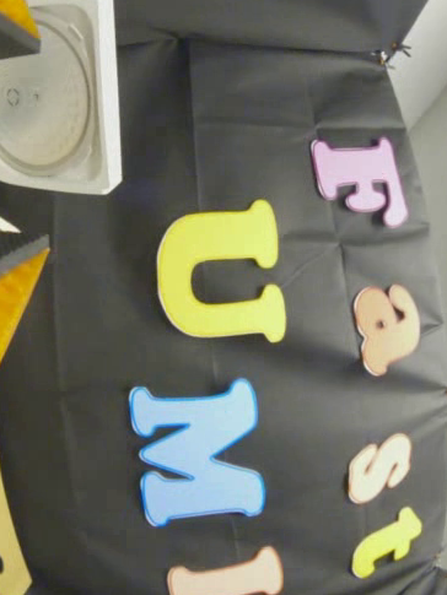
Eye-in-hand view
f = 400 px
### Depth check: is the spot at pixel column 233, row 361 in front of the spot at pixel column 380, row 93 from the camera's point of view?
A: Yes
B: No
A

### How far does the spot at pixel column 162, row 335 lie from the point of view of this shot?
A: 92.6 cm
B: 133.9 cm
A

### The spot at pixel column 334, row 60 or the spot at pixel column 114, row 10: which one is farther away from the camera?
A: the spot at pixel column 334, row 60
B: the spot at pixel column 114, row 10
A

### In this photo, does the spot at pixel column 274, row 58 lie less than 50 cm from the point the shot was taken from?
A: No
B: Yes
A

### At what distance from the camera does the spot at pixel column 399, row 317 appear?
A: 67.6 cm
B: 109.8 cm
B

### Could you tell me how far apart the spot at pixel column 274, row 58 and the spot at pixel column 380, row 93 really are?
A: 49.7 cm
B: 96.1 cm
A

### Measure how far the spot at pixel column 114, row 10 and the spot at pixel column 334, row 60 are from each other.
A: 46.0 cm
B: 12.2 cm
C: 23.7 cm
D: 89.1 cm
D

